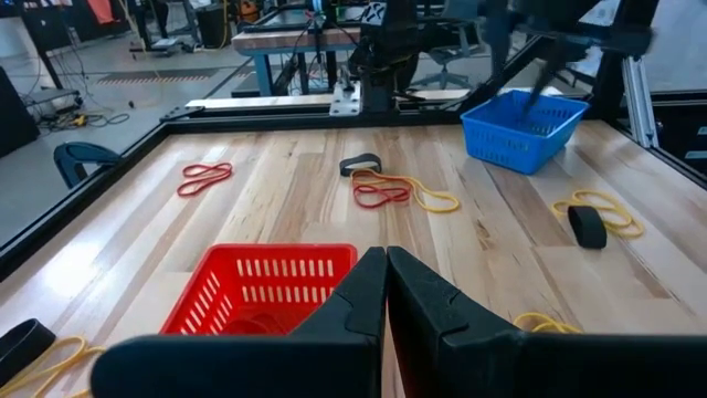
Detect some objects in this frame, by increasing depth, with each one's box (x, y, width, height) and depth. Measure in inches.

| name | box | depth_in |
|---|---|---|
| yellow rubber band | [0, 336, 105, 62] | 9.9 |
| yellow rubber band | [513, 312, 69, 22] | 10.4 |
| red rubber band | [223, 313, 63, 22] | 10.8 |
| red plastic basket | [160, 244, 197, 91] | 11.1 |
| black velcro strap | [568, 206, 40, 43] | 13.1 |
| yellow rubber band | [551, 189, 94, 50] | 13.9 |
| red rubber band | [352, 170, 60, 39] | 16.8 |
| black velcro strap | [339, 153, 43, 24] | 18.4 |
| red rubber band | [177, 163, 56, 35] | 19.1 |

